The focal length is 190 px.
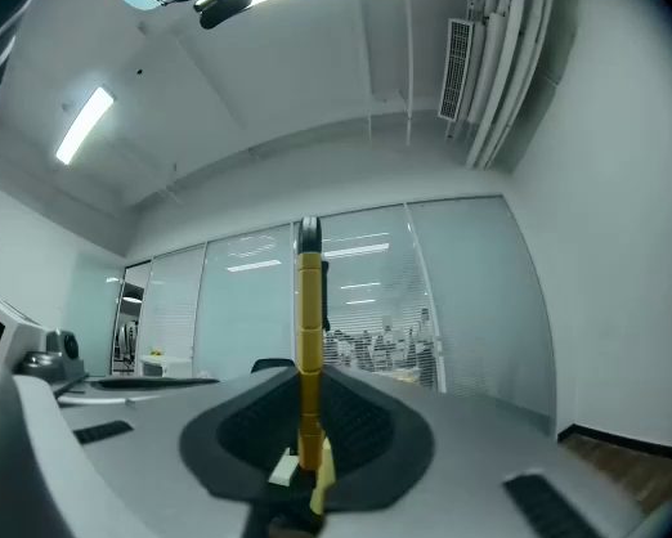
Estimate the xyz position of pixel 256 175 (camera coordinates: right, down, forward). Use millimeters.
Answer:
(-1021, -1248, 2281)

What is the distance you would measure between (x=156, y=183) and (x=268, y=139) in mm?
1941

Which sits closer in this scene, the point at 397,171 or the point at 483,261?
the point at 483,261

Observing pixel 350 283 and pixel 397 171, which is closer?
pixel 350 283

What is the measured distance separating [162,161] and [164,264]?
4.886ft

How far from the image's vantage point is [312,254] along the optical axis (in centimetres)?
11.0

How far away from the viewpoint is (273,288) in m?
1.66

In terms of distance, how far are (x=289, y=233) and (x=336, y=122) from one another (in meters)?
1.57

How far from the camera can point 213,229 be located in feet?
6.86

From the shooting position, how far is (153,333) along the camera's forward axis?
171.4 centimetres

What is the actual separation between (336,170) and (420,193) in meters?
0.93

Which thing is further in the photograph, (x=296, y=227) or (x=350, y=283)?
(x=296, y=227)

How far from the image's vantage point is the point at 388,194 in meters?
1.81

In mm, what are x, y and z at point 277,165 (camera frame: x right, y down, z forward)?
(-735, -1361, 2274)

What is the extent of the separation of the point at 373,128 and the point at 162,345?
3715mm

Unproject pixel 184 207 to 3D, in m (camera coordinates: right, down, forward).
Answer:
(-2.324, -0.976, 2.404)

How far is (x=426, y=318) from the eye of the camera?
1.37 meters

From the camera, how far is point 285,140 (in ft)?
7.36

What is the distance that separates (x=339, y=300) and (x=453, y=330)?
89.2cm

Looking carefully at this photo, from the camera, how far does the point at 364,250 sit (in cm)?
165.1

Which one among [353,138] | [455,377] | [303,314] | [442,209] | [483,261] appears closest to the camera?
[303,314]

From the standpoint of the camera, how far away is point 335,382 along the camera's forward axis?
0.291ft

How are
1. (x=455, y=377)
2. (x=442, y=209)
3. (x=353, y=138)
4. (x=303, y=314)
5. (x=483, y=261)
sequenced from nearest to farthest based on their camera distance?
(x=303, y=314)
(x=455, y=377)
(x=483, y=261)
(x=442, y=209)
(x=353, y=138)
